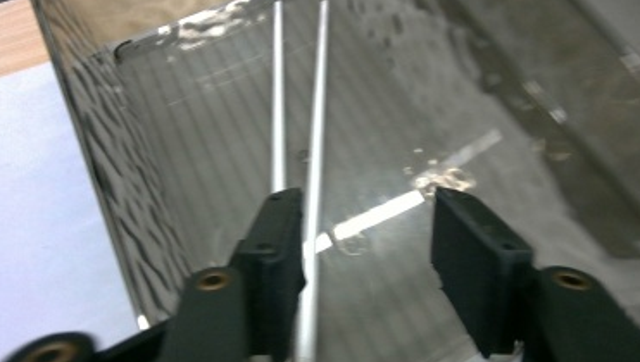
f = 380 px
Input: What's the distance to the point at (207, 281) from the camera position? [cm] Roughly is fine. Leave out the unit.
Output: 7
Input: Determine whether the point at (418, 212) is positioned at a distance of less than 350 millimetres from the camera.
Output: Yes
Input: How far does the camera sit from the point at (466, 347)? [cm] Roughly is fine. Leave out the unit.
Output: 17
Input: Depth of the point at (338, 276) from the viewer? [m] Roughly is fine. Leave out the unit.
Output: 0.18
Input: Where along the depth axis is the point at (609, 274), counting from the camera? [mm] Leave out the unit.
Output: 179
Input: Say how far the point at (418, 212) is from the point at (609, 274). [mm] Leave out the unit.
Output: 101
